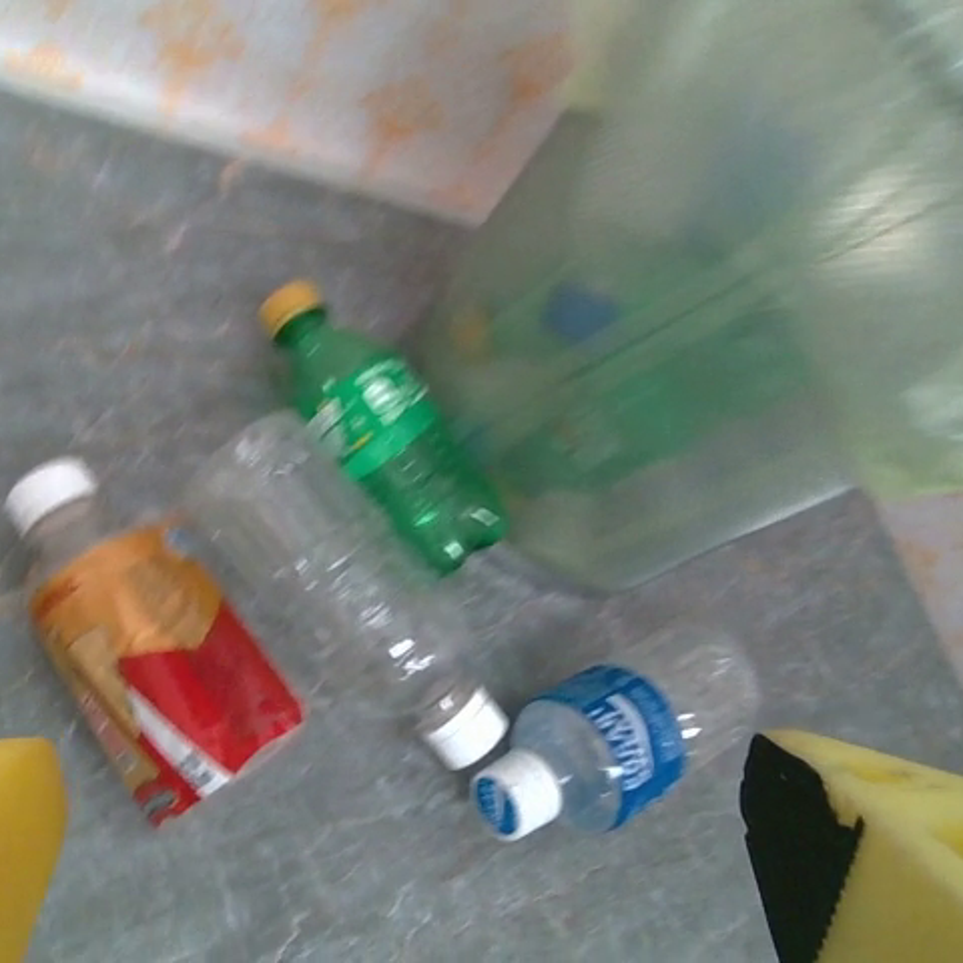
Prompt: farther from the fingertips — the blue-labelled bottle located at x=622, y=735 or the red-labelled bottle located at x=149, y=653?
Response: the blue-labelled bottle

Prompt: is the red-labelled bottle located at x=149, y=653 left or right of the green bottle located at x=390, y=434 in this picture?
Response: left

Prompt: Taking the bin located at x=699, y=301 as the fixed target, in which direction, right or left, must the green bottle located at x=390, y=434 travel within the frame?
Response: right

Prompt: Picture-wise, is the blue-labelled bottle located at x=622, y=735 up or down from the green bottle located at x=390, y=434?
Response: down

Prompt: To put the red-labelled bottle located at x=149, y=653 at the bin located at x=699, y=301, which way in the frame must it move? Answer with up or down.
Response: up

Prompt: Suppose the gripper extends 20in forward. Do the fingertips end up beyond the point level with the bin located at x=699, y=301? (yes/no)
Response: yes

